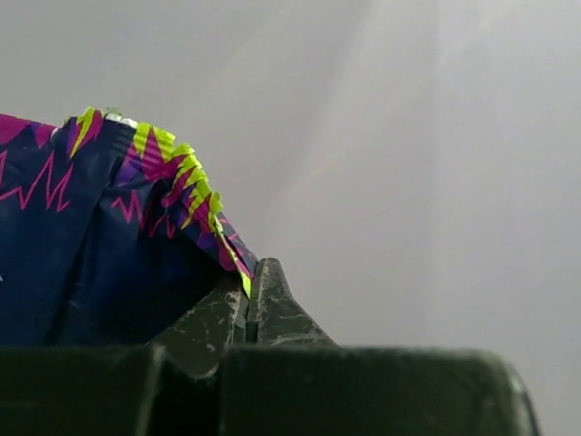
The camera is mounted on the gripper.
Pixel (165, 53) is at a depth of 82 cm.
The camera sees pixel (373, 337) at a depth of 88 cm.
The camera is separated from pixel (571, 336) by 80 cm.
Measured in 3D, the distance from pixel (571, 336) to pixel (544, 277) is 11 cm.
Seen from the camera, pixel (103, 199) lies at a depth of 15 cm.
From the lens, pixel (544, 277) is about 80 cm away.
